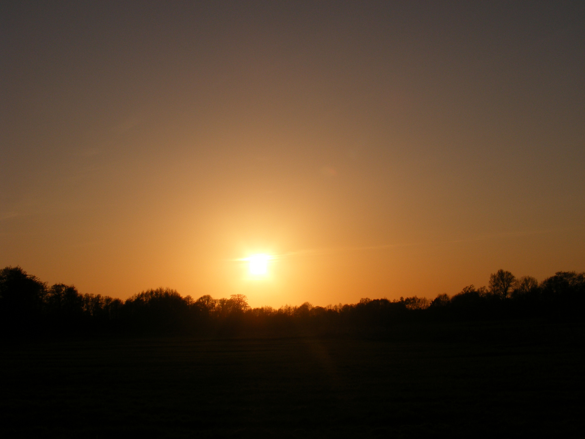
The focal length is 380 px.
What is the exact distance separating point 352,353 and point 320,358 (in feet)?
20.9

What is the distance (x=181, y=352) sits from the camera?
4462 cm

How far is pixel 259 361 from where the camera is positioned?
34156 millimetres

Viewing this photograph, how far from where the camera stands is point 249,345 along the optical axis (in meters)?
57.7

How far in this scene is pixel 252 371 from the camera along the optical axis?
27.1 meters

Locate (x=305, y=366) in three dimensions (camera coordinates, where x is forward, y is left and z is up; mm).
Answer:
(29922, -1036, -11489)

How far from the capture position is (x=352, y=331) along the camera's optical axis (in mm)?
79438

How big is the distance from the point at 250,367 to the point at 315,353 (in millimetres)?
13433

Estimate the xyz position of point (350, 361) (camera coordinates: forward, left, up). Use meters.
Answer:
(32.28, -4.93, -12.02)

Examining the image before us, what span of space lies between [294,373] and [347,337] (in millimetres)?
48888

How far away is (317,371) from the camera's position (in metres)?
26.4

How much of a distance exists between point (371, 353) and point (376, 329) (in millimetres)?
39418

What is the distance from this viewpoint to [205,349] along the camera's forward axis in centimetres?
5050

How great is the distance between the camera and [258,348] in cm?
5112

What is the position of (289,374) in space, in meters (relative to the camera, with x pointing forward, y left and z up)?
(25.27, 0.20, -10.27)

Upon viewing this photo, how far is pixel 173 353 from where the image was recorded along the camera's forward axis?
43938 millimetres
